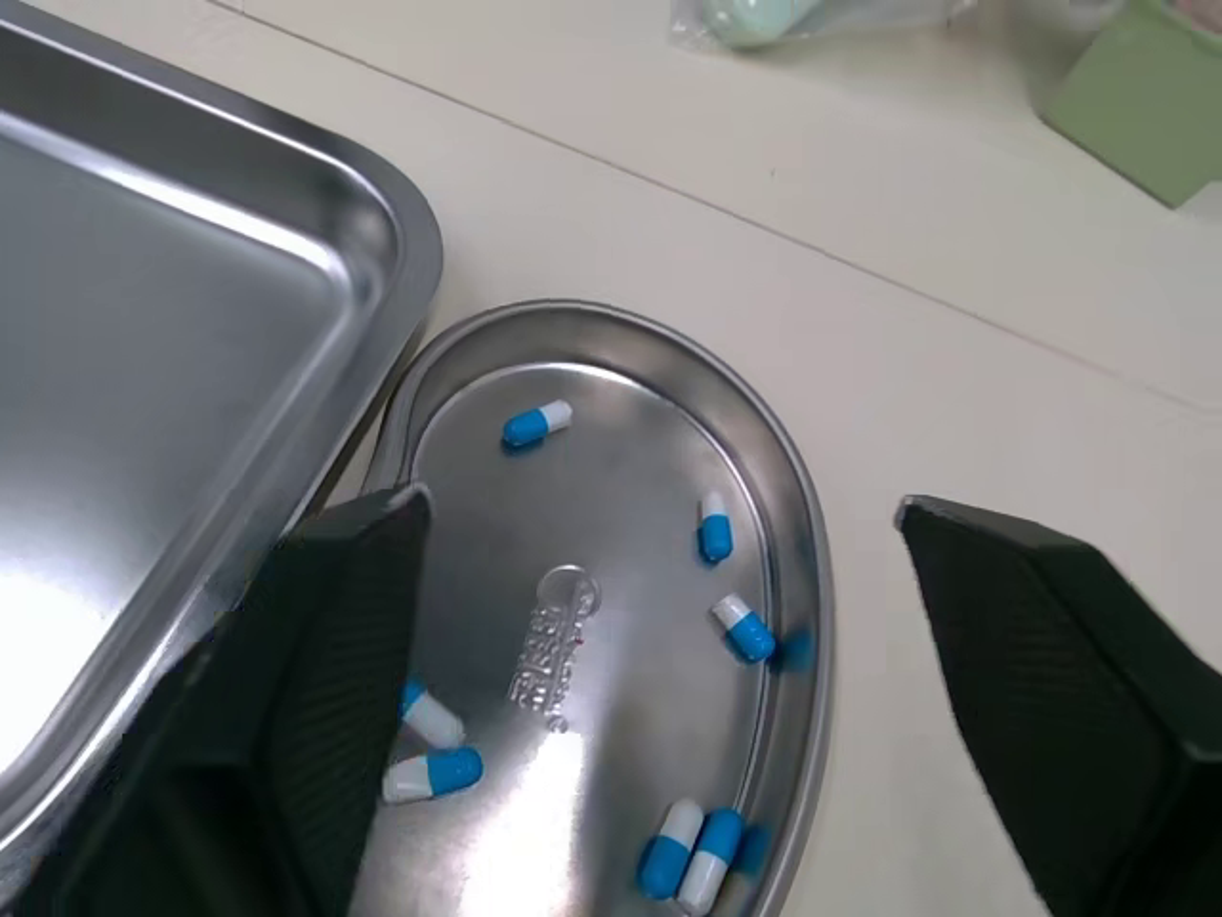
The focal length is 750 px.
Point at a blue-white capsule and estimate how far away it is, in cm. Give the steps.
Position in the image: (749, 631)
Edges: (722, 598), (765, 657)
Span in the image = √((765 − 722)² + (657 − 598)²) = 73 px
Physical span ≈ 1.8 cm
Depth = focal length × physical span ÷ span in the image = 750 × 1.8 ÷ 73 = 18.5 cm
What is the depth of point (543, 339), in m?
0.208
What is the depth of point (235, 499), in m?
0.169
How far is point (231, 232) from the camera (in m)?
0.212
